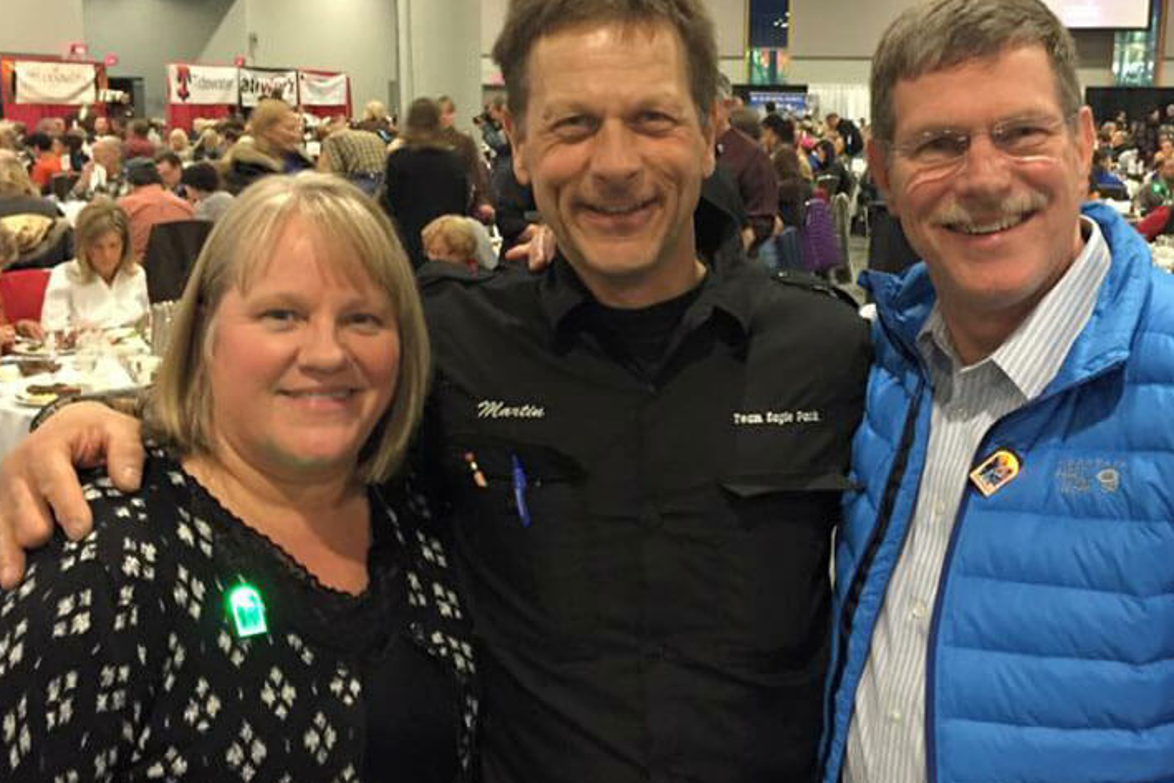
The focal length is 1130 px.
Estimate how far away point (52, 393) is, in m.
4.262
